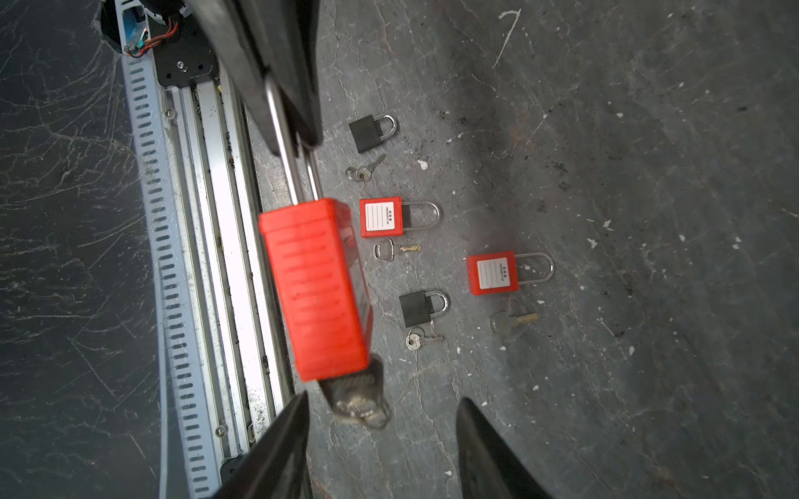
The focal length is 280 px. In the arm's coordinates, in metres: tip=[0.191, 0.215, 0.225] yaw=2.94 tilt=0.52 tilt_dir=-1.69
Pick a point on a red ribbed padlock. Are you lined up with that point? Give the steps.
Red ribbed padlock: at (317, 290)
Going straight down, the gripper lands at: (379, 410)
Gap right in the image ≈ -0.016 m
Gap up in the image ≈ 0.040 m
Image right, in the arm's axes = (cos(yaw), sin(yaw)) = (cos(2.94), sin(2.94)) = (-0.980, 0.200)
Image up, in the arm's axes = (-sin(yaw), cos(yaw)) = (-0.200, -0.980)
Move = gap right × image right + gap up × image up = -0.016 × (-0.980, 0.200) + 0.040 × (-0.200, -0.980) = (0.008, -0.042) m
Goal = tip + move = (0.191, 0.215) + (0.008, -0.042) = (0.199, 0.173) m
Distance to move = √(0.008² + (-0.042)²) = 0.043 m
Lined up (within 0.02 m)? 0.043 ≥ 0.02, so no
